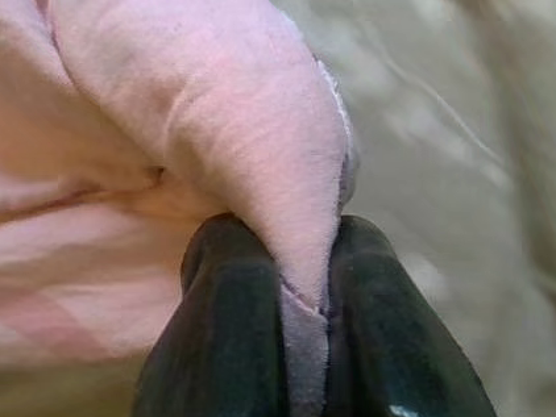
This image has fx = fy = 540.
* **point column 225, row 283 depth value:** 0.065 m
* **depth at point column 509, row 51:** 0.251 m
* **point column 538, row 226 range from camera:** 0.241 m
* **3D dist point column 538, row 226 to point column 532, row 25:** 0.097 m
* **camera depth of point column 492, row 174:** 0.246 m
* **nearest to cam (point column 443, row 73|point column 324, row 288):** point column 324, row 288
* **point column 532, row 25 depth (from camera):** 0.250 m
